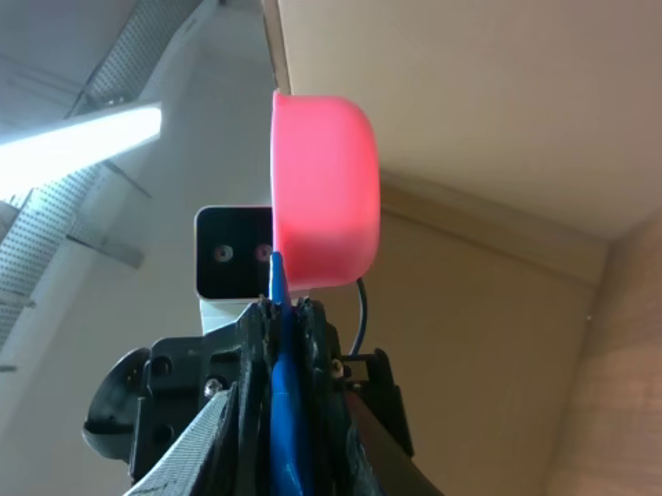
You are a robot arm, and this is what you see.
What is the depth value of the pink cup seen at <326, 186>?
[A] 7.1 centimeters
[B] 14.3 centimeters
[B]
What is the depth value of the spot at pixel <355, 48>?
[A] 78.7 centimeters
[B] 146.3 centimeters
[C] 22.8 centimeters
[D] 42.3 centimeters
[A]
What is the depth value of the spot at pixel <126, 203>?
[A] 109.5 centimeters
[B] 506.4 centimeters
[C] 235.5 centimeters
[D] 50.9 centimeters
[C]
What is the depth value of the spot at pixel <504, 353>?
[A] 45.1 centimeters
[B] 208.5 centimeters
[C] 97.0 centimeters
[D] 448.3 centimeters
[C]
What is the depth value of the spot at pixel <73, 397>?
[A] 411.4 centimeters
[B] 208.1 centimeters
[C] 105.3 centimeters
[B]
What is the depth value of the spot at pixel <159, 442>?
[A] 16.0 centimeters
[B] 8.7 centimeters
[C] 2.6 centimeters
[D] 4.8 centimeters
[A]
